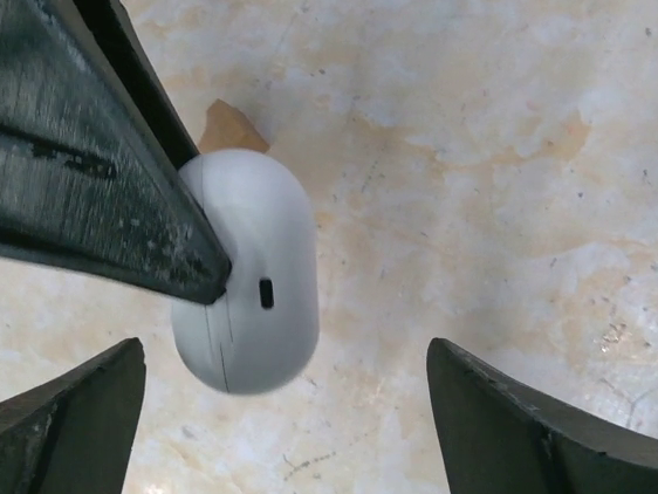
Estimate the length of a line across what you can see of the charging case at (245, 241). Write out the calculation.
Actual span ≈ 6.0 cm
Opposite edges: (245, 150), (245, 393)
Span in pixels = 393 - 150 = 243 px
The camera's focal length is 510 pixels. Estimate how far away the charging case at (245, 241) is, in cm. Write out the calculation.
Distance from the camera = focal length · actual span / span in pixels = 510 · 6.0 / 243 = 12.6 cm
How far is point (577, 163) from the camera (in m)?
0.203
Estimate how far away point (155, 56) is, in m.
0.275
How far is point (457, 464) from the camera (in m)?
0.122
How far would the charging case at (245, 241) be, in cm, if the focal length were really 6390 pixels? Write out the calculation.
Distance from the camera = focal length · actual span / span in pixels = 6390 · 6.0 / 243 = 157.8 cm
